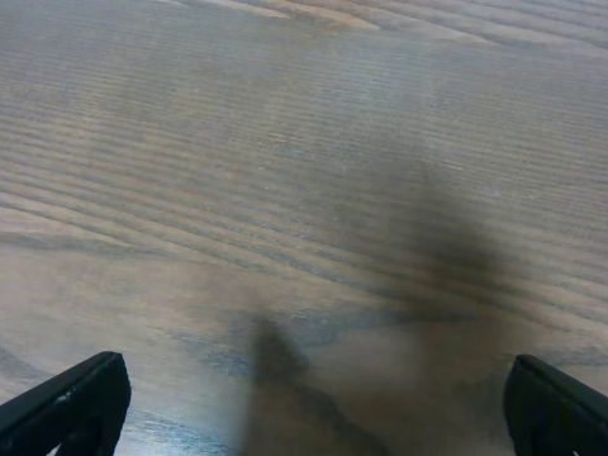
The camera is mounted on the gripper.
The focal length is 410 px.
1. So which is further, the point at 174,319 or the point at 214,50?
the point at 214,50
2. Give an estimate of the distance between the point at 214,50 and the point at 10,82. Use inches. A rough figure will do.
5 inches
3. What depth would a depth sensor at the camera report for the point at 506,299, in inches? A rough figure will do.
7 inches
4. Please report how much more distance separates the camera from the point at 10,82 than from the point at 451,307. Use inches. A rough figure will do.
3 inches
5. Give the depth of the point at 128,124 relative to the camera. Use inches. A rough figure will do.
9 inches
